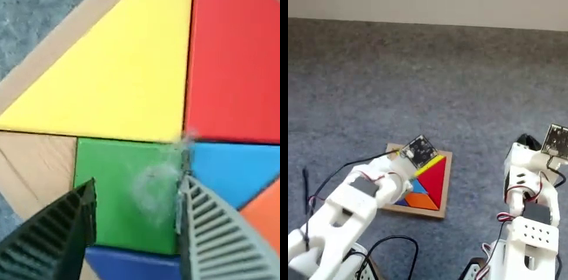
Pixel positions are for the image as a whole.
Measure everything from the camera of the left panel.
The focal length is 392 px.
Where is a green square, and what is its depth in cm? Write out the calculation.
Position in the image: (123, 178)
Edges: (122, 248), (130, 142)
Apparent size = sqrt((130 - 122)^2 + (248 - 142)^2) = 106 px
Actual size ≈ 3.6 cm
Depth = focal length * actual size / apparent size = 392 * 3.6 / 106 = 13.3 cm
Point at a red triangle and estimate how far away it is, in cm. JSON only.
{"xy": [266, 64], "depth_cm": 11.8}
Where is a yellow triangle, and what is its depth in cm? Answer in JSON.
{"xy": [118, 73], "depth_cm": 12.9}
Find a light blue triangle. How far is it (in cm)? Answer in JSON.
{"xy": [236, 169], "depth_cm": 12.1}
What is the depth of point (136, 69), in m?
0.128
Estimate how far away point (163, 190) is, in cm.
12.7
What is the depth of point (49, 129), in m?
0.135
